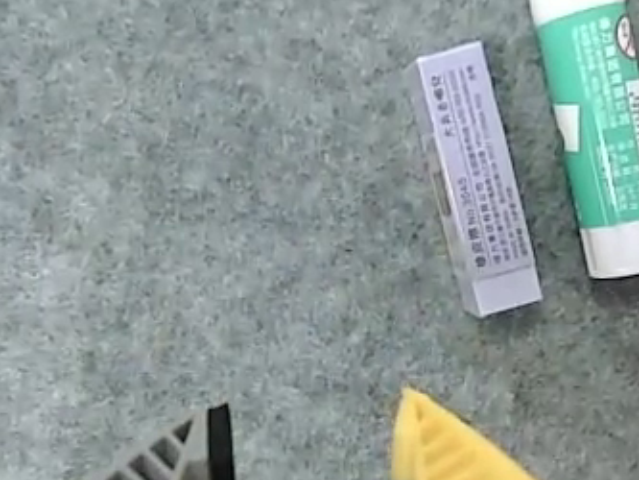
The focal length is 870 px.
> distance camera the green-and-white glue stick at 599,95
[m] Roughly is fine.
Close to 0.19 m.
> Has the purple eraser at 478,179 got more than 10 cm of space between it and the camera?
Yes
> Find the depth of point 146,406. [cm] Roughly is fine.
Roughly 21 cm from the viewpoint.
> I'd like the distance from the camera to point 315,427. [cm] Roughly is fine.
It's about 21 cm away.
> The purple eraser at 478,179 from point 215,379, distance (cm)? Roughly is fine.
~8 cm
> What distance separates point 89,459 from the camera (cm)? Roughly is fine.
About 21 cm.
